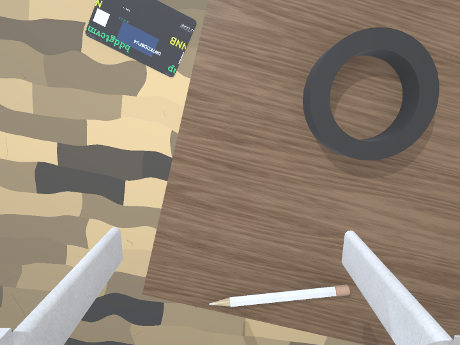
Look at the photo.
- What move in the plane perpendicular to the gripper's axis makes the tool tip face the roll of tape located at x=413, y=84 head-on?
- 156 millimeters right, then 77 millimeters up
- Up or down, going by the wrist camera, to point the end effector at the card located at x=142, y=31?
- Up
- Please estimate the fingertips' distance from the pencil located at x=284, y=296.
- Approximately 195 millimeters
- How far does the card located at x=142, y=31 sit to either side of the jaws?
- 80 millimeters left
